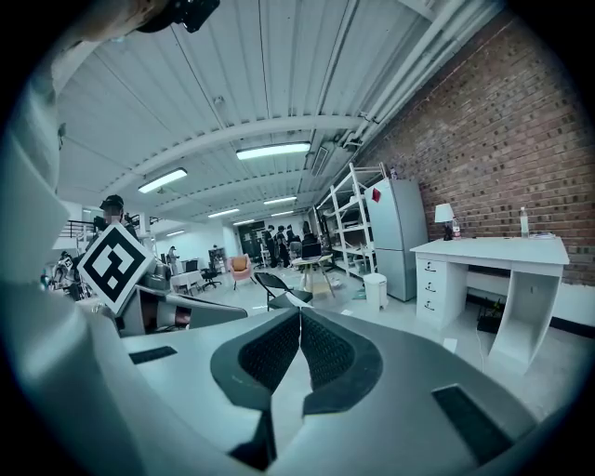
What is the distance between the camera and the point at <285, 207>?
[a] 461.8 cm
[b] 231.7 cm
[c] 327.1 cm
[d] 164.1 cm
[a]
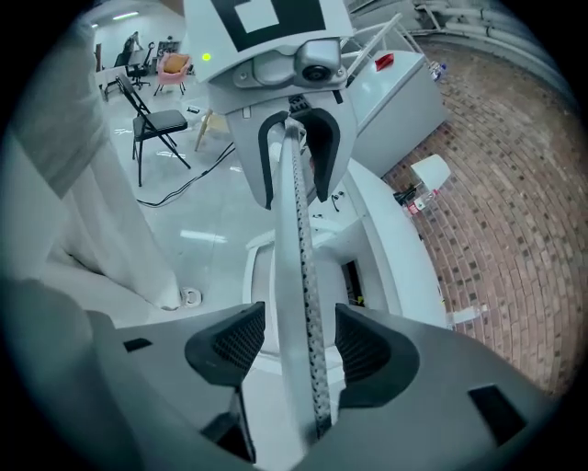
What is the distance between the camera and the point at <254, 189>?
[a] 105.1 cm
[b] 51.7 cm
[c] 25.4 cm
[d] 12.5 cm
[d]
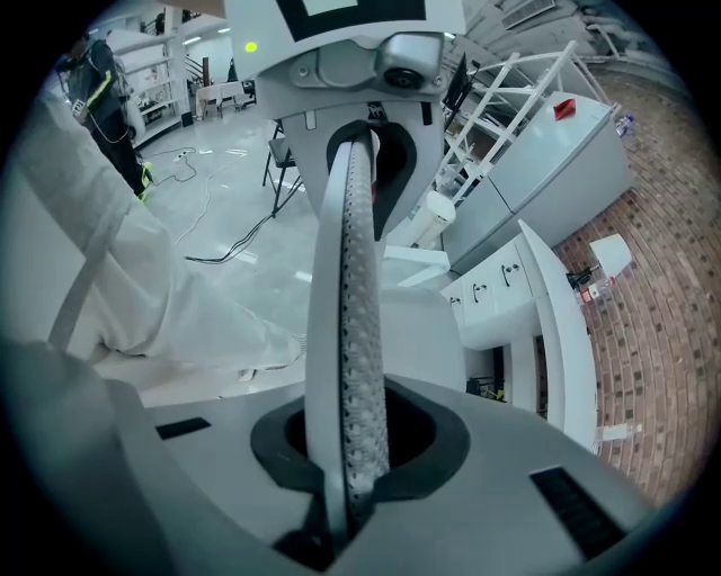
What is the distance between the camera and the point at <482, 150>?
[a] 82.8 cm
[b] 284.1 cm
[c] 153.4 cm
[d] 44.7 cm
[c]
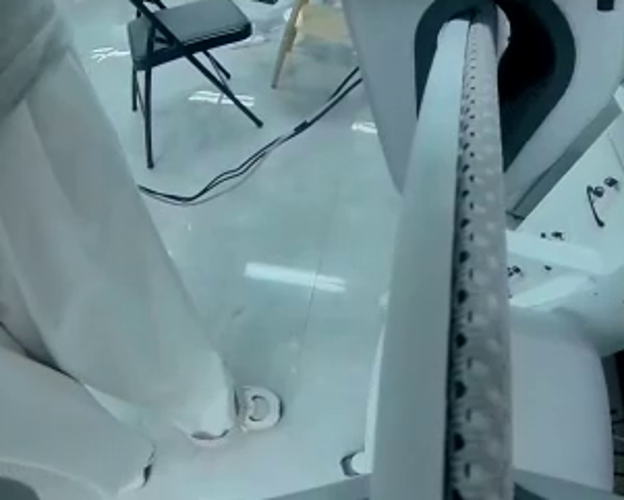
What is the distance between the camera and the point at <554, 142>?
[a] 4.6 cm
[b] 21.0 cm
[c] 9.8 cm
[c]
